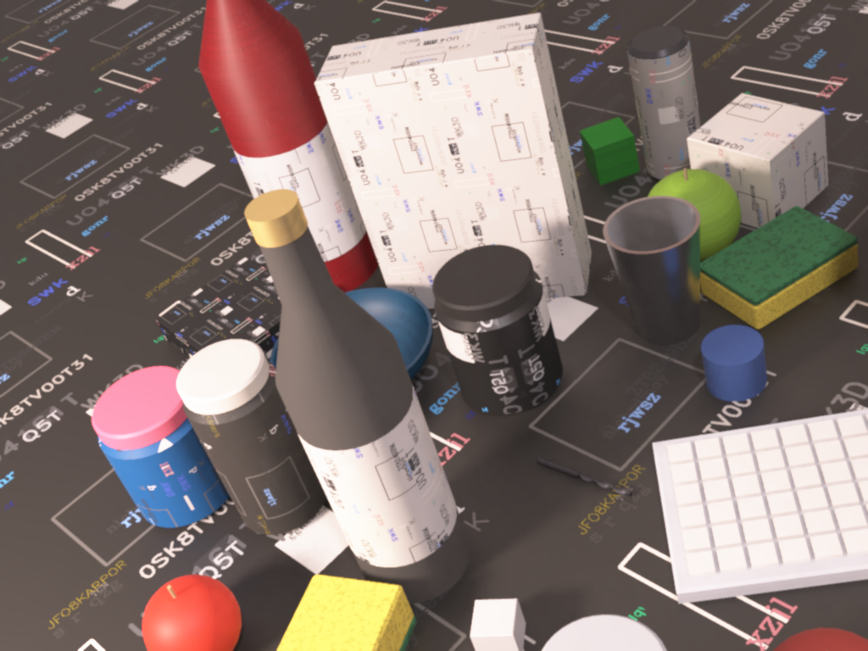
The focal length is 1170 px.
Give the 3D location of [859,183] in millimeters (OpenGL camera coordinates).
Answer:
(365, 122, -1002)

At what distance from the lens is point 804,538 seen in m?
0.719

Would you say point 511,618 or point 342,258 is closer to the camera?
point 511,618

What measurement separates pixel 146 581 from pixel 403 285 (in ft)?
1.069

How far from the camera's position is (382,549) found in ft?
2.444

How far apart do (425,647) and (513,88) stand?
0.403 meters

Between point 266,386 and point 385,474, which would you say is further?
point 266,386

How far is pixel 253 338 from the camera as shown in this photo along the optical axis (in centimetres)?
100.7

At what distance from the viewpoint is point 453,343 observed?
2.823 feet

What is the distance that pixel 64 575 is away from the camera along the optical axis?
2.900 ft

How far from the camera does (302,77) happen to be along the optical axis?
0.957 metres

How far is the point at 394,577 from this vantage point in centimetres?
76.3

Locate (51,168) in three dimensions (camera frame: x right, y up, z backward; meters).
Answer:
(-0.468, 0.192, -1.428)

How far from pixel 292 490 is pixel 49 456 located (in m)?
0.282

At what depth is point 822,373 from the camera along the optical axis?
33.24 inches

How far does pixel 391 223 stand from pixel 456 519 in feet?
0.951

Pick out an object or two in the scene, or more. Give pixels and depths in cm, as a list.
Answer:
- can [664,97]: 101.3 cm
- box [458,151]: 90.7 cm

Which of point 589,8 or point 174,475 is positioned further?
point 589,8
